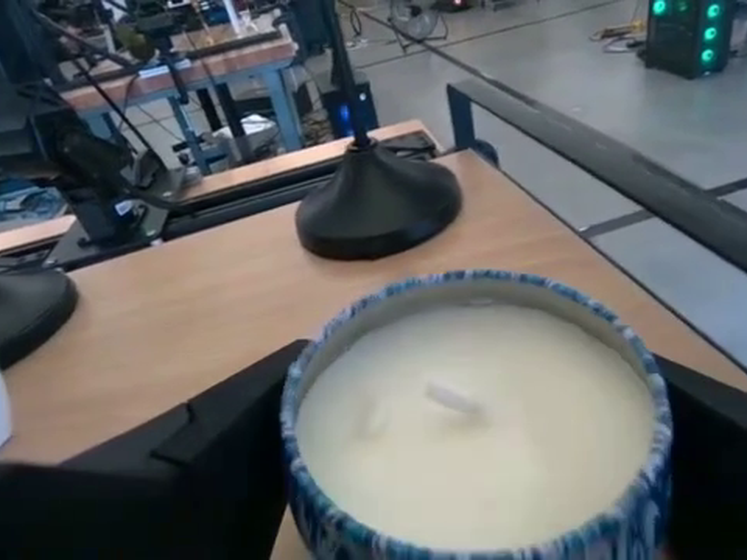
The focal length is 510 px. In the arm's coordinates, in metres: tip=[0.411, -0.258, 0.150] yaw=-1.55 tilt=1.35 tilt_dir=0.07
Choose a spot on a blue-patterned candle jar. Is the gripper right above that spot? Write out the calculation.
Blue-patterned candle jar: at (476, 411)
Spot straight below the gripper: (468, 364)
Gap right in the image ≈ 0.001 m
Gap up in the image ≈ -0.026 m
Image right, in the arm's axes = (cos(yaw), sin(yaw)) = (cos(-1.55), sin(-1.55)) = (0.021, -1.000)
Image up, in the arm's axes = (-sin(yaw), cos(yaw)) = (1.000, 0.021)
Move = gap right × image right + gap up × image up = 0.001 × (0.021, -1.000) + (-0.026) × (1.000, 0.021) = (-0.026, -0.002) m
New position = tip + move = (0.411, -0.258) + (-0.026, -0.002) = (0.385, -0.260) m
Distance to move = √((-0.026)² + (-0.002)²) = 0.026 m
Lined up (within 0.02 m)? 0.026 ≥ 0.02, so no
